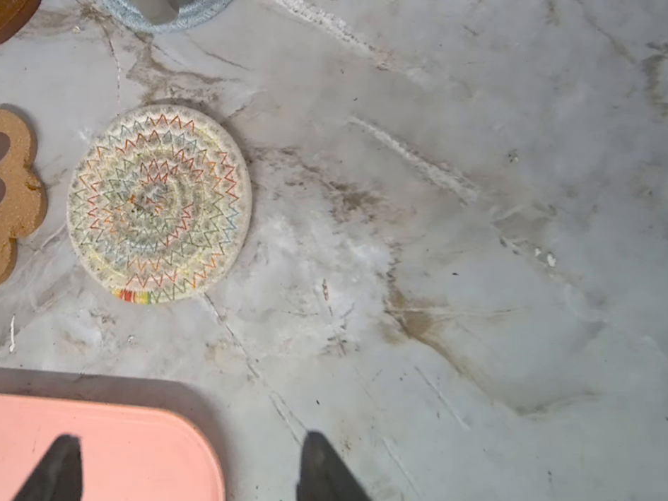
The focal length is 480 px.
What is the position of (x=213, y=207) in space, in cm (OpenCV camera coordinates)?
(-6.3, -2.1, 24.4)

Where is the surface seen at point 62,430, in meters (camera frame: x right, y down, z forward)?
(-0.141, 0.090, 0.232)

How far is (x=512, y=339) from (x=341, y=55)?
0.151 meters

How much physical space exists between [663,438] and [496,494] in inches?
2.61

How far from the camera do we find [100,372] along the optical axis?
0.239m

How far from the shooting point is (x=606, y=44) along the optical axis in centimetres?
26.5

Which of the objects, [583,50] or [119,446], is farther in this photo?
[583,50]

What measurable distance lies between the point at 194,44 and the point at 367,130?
0.110 meters

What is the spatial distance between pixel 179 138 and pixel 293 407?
0.460 feet

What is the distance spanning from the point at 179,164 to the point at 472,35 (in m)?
0.162

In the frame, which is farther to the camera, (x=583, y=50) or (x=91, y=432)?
(x=583, y=50)

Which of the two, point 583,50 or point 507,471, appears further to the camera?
point 583,50

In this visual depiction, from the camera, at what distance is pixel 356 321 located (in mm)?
247

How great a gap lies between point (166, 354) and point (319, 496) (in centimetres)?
17.5

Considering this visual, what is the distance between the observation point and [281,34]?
26.3 centimetres

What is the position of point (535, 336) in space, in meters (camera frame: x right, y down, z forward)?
(0.081, 0.033, 0.249)

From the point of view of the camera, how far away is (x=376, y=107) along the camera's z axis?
259 millimetres

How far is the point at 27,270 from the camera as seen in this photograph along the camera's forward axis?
24.3cm

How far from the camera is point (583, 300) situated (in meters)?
0.251

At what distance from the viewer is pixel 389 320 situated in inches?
9.75

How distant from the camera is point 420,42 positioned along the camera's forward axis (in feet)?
0.865
